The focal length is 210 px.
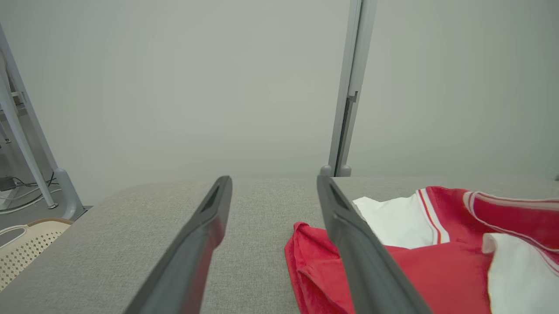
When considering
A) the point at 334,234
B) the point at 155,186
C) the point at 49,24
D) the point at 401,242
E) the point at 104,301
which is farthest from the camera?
the point at 49,24

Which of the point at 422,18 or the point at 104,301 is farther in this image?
the point at 422,18

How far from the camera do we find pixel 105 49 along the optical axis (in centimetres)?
57.6

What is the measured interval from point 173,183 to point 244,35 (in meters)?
0.45

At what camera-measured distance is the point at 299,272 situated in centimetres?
22.6

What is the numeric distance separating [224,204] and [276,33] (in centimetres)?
64.1

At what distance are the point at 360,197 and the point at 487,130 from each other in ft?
2.47

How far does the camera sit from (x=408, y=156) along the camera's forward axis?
0.79 metres

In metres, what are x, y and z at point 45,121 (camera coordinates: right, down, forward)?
(-0.750, -0.146, 0.645)

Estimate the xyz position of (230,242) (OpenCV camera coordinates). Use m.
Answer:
(-0.065, 0.100, 0.281)

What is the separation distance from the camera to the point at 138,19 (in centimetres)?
55.4

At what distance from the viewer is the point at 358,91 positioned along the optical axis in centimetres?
68.0

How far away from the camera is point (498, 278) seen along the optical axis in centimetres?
19.8

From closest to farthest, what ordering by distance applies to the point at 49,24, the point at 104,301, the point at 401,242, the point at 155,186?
the point at 104,301 → the point at 401,242 → the point at 155,186 → the point at 49,24

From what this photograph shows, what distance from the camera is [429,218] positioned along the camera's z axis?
12.25 inches

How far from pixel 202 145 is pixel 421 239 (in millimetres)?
655

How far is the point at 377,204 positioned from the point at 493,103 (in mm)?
749

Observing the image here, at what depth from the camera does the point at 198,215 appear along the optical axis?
7.8 centimetres

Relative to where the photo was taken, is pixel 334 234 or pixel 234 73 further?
pixel 234 73

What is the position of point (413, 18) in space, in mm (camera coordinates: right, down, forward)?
(385, -426, 593)

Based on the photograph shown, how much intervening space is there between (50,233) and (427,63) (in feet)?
4.36

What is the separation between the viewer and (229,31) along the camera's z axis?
585 millimetres

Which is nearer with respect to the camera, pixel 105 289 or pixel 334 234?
pixel 334 234
